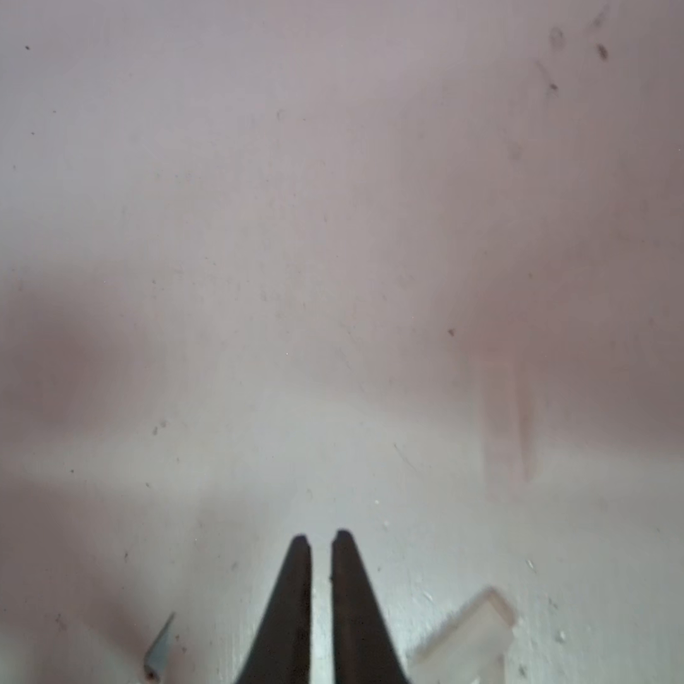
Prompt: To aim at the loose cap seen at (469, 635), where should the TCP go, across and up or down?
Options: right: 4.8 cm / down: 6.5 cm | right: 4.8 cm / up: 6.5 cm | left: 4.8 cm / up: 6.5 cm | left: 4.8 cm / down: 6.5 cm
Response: right: 4.8 cm / down: 6.5 cm

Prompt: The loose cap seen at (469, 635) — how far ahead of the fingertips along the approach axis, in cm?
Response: 2.0 cm

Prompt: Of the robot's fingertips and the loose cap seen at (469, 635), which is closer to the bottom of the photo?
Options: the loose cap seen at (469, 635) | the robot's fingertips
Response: the loose cap seen at (469, 635)

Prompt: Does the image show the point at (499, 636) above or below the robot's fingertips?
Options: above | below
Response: below

